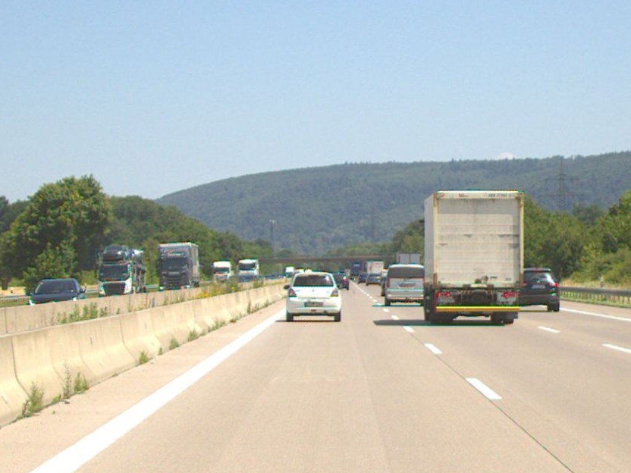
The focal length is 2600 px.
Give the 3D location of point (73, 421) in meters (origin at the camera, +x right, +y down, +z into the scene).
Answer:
(-2.36, 1.80, 25.41)

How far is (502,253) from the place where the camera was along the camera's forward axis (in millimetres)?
72754

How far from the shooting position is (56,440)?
22779mm

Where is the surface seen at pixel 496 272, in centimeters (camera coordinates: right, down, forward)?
(507, 99, 7275)

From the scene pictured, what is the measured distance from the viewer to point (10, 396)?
25.4 metres

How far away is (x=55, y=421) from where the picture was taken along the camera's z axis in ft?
83.3

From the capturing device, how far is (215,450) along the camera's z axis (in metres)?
21.6

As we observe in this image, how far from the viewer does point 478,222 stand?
72791 millimetres

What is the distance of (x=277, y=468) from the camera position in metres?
19.6

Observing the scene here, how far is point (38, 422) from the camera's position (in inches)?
998

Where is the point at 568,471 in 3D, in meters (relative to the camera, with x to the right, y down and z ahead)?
(1.91, 1.76, 19.52)

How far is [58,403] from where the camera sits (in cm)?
2766

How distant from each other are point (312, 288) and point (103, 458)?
56.7 m
